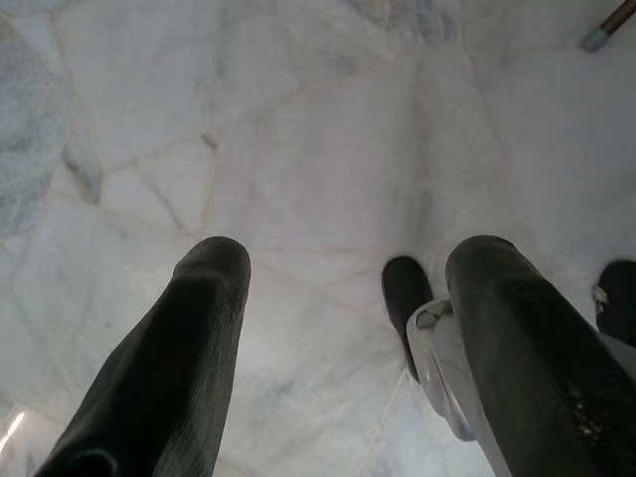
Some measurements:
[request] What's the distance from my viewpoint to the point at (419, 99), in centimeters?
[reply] 61
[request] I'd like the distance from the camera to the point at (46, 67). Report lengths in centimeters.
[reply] 69
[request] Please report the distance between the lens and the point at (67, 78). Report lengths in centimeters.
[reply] 69
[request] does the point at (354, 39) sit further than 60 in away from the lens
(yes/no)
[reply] No
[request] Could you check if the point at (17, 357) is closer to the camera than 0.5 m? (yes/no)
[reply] No
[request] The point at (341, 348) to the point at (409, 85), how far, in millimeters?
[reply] 416
